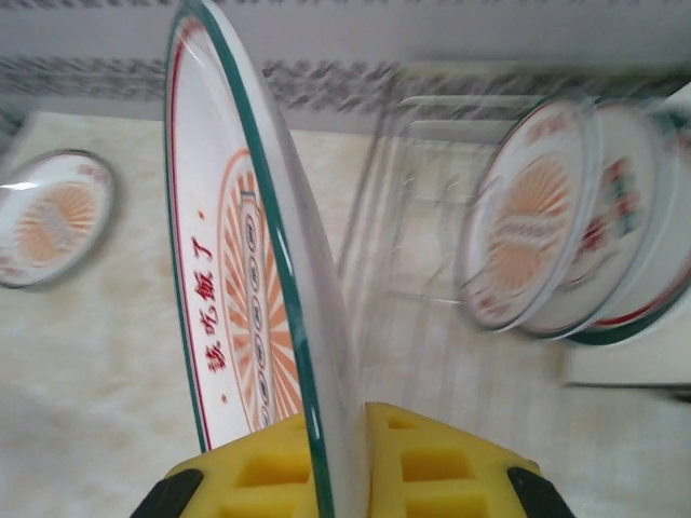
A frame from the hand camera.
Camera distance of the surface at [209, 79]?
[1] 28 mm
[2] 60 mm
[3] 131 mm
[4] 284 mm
3
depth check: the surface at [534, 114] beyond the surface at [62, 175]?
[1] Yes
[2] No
2
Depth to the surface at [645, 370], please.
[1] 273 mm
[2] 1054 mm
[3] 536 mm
1
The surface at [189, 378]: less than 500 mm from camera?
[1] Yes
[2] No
1
